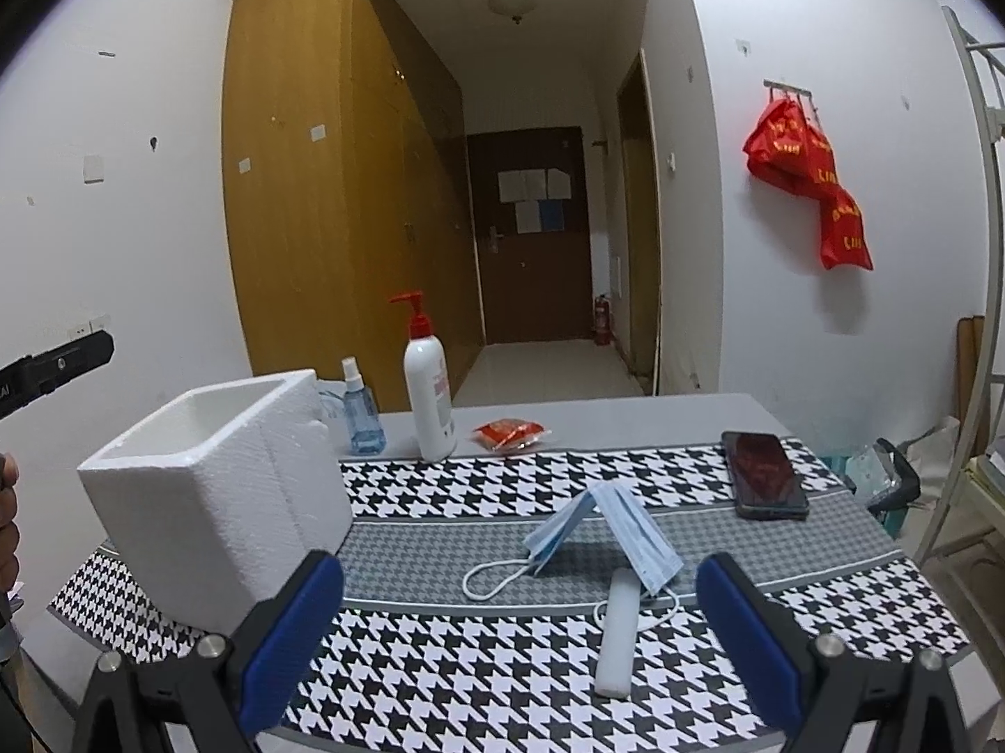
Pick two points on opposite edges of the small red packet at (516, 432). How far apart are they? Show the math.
Physical size ≈ 8.1 cm
Edges: (479, 442), (543, 426)
Apparent size = √((543 − 479)² + (442 − 426)²) = 66 px
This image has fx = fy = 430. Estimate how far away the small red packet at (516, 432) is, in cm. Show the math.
Distance from the camera = focal length × physical size / apparent size = 430 × 8.1 / 66 = 52.8 cm
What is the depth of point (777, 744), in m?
0.162
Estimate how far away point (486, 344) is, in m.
4.059
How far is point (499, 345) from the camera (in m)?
4.007
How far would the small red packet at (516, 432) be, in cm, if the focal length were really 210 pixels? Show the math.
Distance from the camera = focal length × physical size / apparent size = 210 × 8.1 / 66 = 25.8 cm
